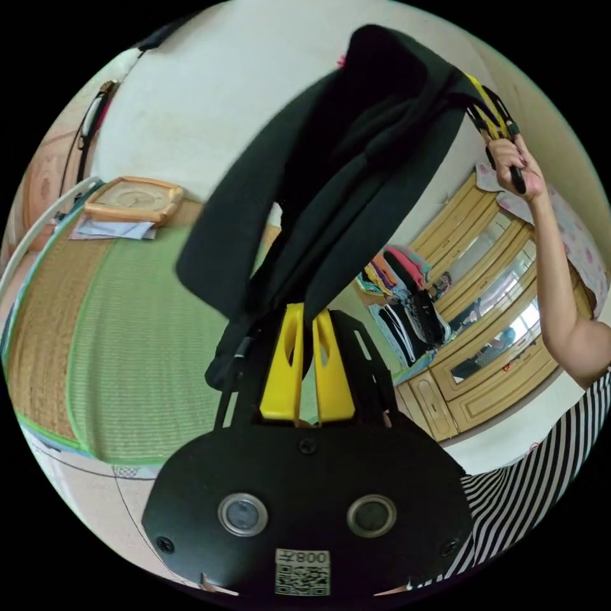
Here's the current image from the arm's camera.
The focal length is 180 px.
Q: Report the depth value at the spot at column 207, row 173.
A: ~0.61 m
Q: i need the depth for the spot at column 146, row 299
A: ~0.33 m
Q: whether the spot at column 431, row 252 is farther from the viewer than the spot at column 282, row 407
A: yes
Q: Guess how far the spot at column 443, row 291 is from the lens.
A: ~1.48 m
Q: Can you measure the spot at column 443, row 291 to the spot at column 449, row 231?
A: ~0.60 m
Q: Please report the distance between the lens and the spot at column 451, row 400.
A: ~1.26 m
